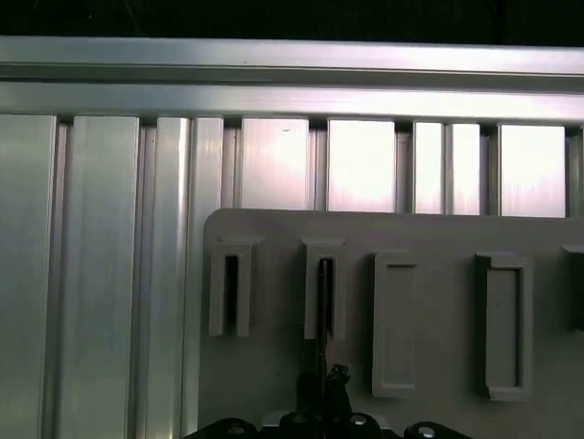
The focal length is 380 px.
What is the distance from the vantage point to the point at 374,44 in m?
0.175

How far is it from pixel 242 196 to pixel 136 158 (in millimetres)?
51

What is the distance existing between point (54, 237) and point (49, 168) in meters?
0.032

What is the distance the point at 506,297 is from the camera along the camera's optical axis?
0.518 feet

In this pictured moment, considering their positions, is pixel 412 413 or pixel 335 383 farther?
pixel 412 413

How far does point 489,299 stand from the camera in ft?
0.518

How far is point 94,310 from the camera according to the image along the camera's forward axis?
6.68 inches

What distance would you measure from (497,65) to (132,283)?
0.195 m

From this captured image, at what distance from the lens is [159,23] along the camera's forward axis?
0.951m

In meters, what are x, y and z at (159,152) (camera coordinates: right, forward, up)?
(-0.061, 0.173, 0.031)

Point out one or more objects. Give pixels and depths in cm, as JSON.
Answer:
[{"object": "ram", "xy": [323, 306], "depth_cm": 14.1}]

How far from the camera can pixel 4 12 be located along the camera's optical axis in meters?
0.939

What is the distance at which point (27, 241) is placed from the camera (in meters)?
0.170

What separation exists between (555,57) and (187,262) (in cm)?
19.4

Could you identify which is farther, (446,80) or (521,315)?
(446,80)

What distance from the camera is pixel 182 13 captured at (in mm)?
955

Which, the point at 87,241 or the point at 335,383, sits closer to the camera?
the point at 335,383

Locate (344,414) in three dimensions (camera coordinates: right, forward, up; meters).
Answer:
(0.016, 0.117, -0.060)
